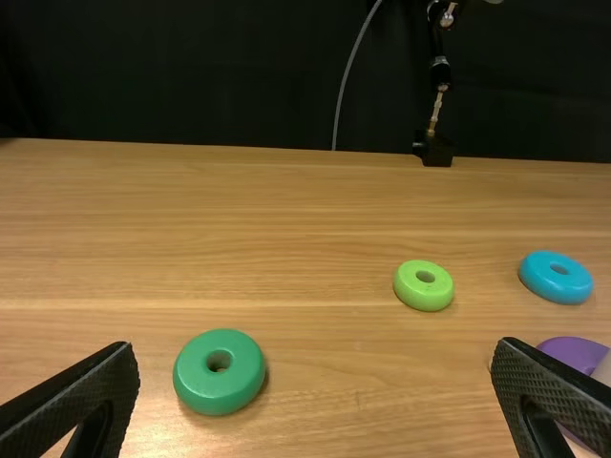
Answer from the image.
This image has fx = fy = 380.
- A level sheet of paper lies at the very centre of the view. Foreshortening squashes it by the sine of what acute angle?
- 33°
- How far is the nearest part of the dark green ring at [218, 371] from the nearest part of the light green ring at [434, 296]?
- 13.4 cm
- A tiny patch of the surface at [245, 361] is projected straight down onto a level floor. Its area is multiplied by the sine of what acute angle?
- 88°
